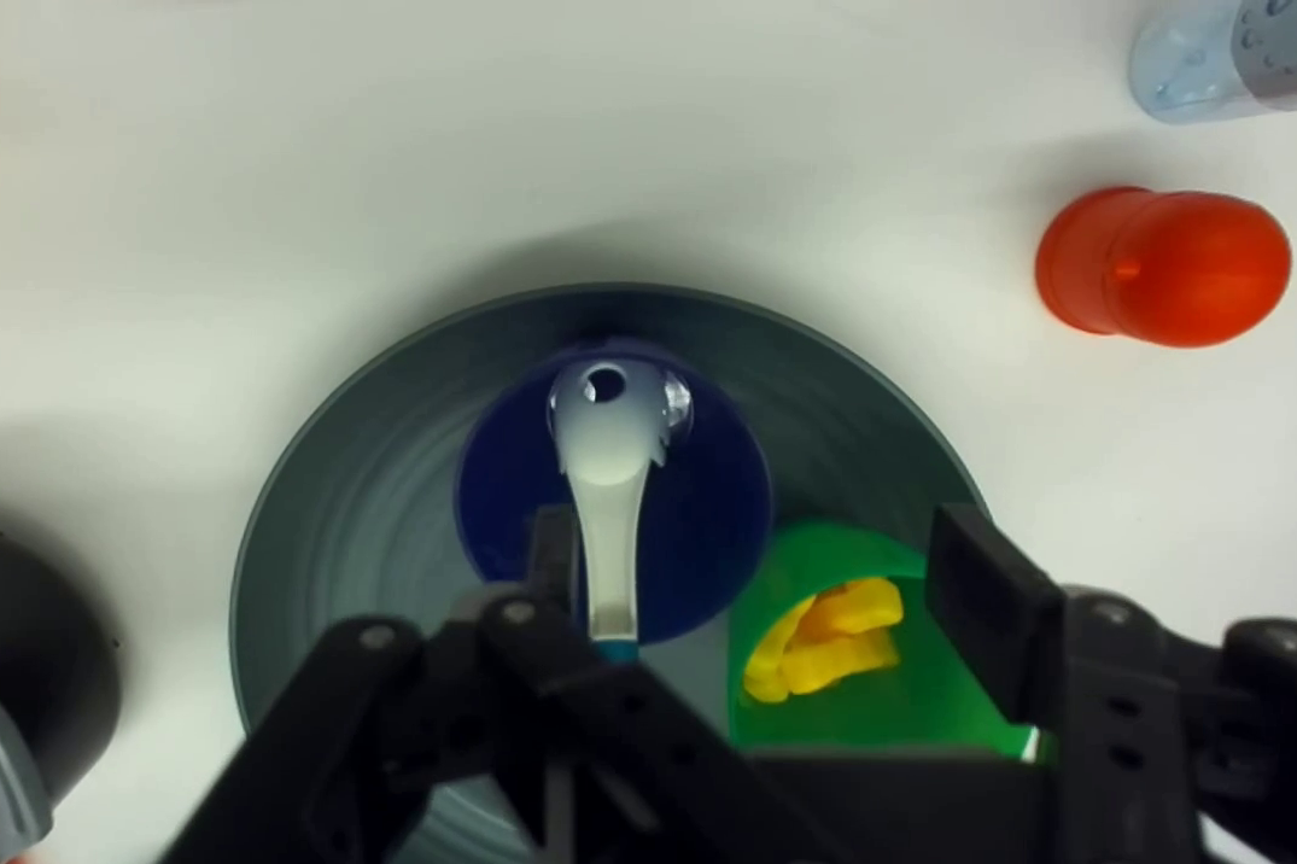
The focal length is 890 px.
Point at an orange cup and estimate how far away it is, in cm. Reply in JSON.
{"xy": [1162, 263], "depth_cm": 22.6}
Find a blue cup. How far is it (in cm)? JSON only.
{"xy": [706, 511], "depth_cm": 23.7}
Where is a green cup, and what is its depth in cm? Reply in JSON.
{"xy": [915, 704], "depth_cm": 26.4}
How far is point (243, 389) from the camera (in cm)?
30.4
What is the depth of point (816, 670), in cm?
26.4
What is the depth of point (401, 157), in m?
0.28
